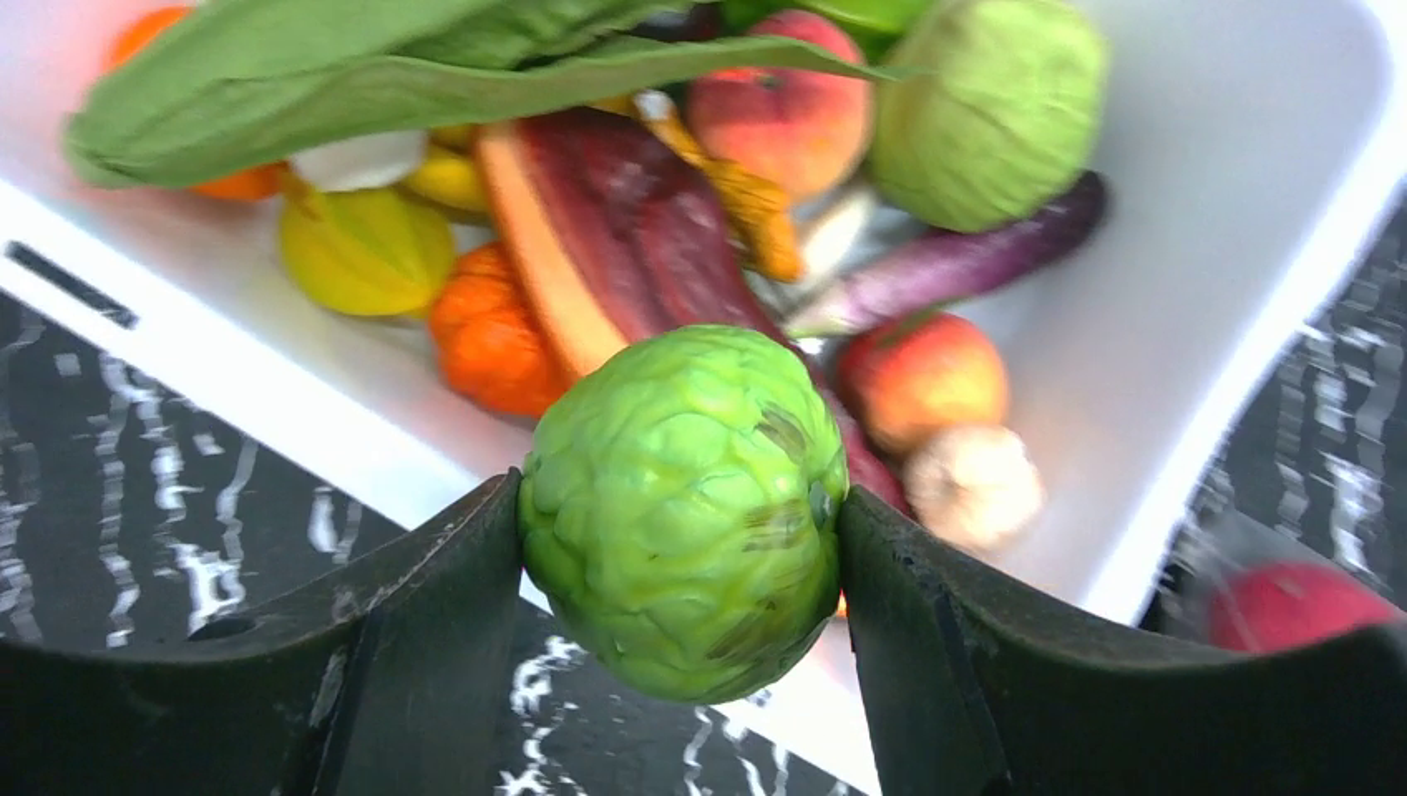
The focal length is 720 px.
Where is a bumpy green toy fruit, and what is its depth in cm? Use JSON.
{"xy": [672, 473], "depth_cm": 11.6}
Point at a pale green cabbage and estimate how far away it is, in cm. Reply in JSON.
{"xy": [994, 103], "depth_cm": 26.3}
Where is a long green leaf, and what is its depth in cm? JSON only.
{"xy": [367, 75], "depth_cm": 20.3}
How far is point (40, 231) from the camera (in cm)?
18.9
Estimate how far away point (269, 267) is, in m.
0.28
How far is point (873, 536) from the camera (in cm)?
11.7
